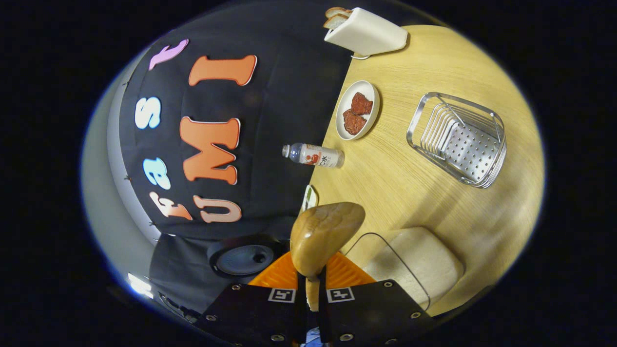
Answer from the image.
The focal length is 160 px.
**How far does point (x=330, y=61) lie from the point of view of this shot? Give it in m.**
0.463 m

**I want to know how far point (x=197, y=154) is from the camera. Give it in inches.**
23.3 in

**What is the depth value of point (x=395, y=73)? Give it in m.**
0.240 m

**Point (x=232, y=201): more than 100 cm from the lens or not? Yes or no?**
No

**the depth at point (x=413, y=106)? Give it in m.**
0.213 m

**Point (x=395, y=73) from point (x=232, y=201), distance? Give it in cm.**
92.3 cm

